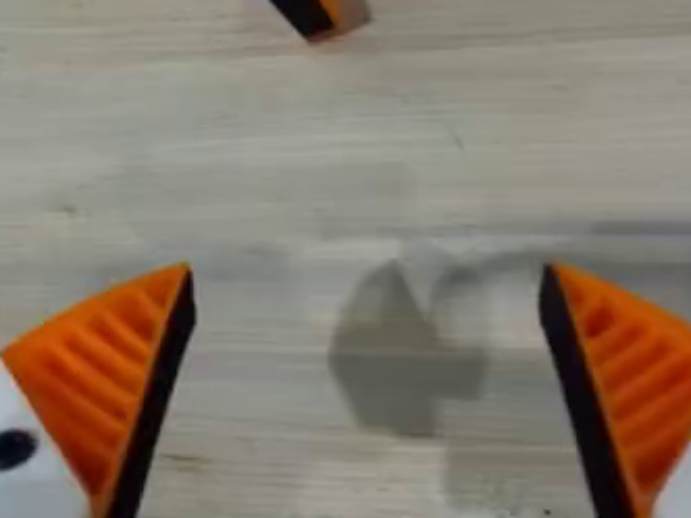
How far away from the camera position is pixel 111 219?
39.3cm

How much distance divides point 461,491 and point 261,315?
126mm

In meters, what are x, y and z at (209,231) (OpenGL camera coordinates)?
(-0.068, 0.014, -0.382)

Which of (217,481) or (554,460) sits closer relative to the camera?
(554,460)

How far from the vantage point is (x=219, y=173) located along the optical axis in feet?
1.248

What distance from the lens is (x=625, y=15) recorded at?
13.37 inches

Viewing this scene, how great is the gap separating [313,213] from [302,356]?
70 millimetres

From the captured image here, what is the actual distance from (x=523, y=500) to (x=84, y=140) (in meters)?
0.281

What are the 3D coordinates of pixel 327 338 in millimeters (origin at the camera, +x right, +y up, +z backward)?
(-9, -38, -369)

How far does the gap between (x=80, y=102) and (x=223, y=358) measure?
0.505ft

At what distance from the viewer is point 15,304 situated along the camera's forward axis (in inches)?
15.94

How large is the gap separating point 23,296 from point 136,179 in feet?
0.289

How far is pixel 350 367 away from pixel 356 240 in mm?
61

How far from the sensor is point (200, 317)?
0.383 m

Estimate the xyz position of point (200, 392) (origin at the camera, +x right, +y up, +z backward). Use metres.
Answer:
(-0.072, -0.067, -0.383)

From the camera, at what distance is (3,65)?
40.6 cm

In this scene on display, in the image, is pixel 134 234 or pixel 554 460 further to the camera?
pixel 134 234

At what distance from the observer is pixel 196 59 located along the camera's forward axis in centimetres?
38.3

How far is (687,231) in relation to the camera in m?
0.334

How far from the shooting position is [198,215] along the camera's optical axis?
38.3 cm
